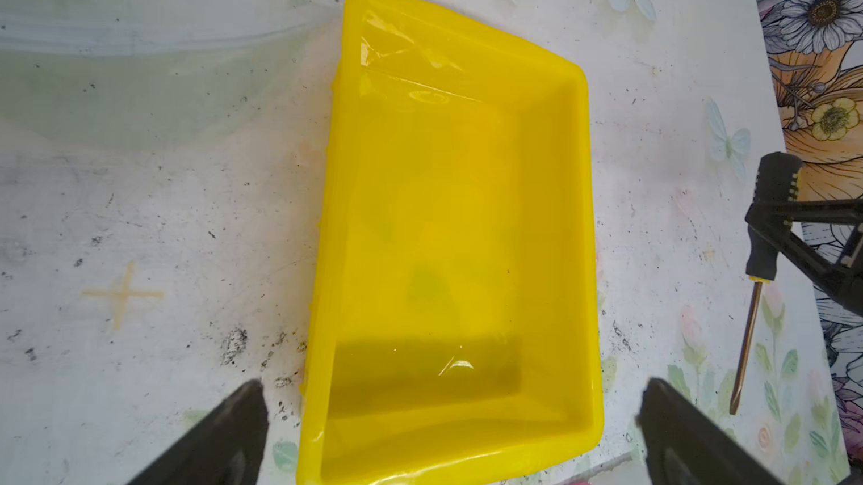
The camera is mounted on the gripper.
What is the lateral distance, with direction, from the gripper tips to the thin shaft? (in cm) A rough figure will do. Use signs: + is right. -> 29
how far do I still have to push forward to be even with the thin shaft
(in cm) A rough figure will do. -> 21
